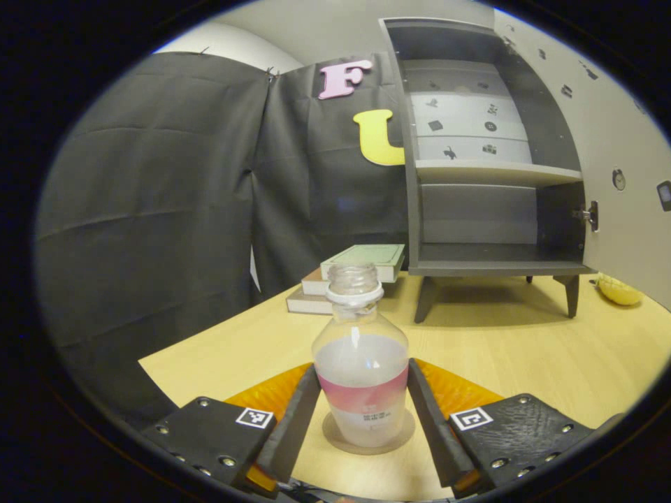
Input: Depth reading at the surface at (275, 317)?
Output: Approximately 21 inches
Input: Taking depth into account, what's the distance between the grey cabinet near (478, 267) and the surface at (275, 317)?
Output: Approximately 19 inches
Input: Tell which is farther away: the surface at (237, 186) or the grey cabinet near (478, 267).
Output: The surface at (237, 186)
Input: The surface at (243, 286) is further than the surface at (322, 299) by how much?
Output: Approximately 19 inches
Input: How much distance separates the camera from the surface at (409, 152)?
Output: Approximately 14 inches
